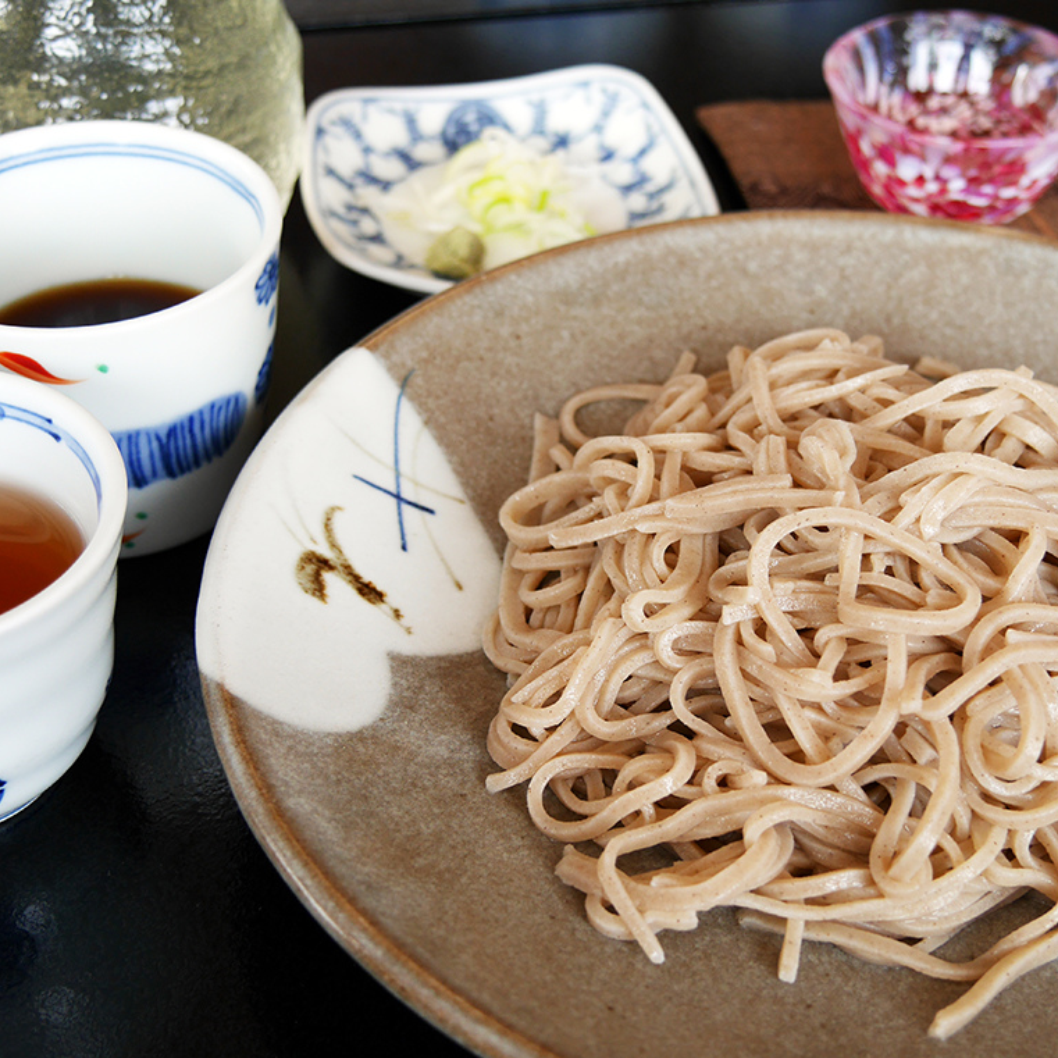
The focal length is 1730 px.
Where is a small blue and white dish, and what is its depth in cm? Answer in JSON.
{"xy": [458, 118], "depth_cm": 46.6}
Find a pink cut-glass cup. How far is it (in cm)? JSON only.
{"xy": [961, 111], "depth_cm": 46.0}
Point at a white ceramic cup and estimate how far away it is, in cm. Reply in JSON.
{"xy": [92, 237], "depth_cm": 35.6}
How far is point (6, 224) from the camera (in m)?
0.348
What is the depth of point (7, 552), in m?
0.310
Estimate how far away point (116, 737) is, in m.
0.326
